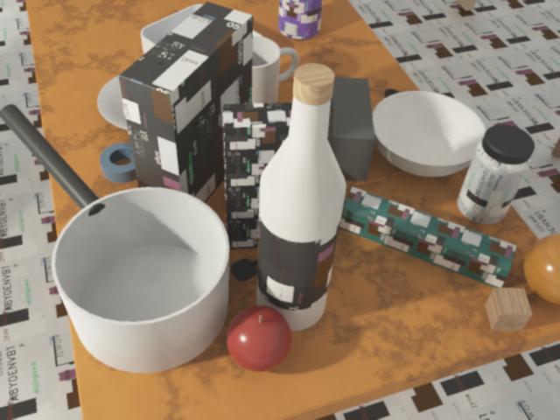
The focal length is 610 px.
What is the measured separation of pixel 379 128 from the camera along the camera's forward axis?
0.85 metres

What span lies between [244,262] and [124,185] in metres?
0.20

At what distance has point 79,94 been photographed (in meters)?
0.91

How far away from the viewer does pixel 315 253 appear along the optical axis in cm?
55.8

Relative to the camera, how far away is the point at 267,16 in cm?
107.8

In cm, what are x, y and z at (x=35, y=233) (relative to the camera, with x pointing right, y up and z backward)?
(-60.2, -5.7, -150.3)

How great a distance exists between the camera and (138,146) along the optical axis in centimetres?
67.3

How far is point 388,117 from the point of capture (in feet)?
2.83

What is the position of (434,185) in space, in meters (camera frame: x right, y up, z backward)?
(0.205, 0.032, -0.811)

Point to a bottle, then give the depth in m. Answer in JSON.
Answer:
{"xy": [301, 206], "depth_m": 0.512}

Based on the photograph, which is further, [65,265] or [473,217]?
[473,217]

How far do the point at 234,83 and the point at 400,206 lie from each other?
0.805ft

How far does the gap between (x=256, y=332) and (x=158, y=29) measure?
612 millimetres

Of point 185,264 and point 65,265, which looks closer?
point 65,265

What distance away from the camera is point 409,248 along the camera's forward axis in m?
0.72

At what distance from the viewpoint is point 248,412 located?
0.59 metres

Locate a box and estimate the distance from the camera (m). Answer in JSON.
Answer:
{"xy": [352, 127], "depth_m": 0.767}

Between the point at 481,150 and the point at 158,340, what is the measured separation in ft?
1.38

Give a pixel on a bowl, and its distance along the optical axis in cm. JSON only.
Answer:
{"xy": [426, 133], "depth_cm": 87.4}

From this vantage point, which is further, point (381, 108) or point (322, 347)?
point (381, 108)
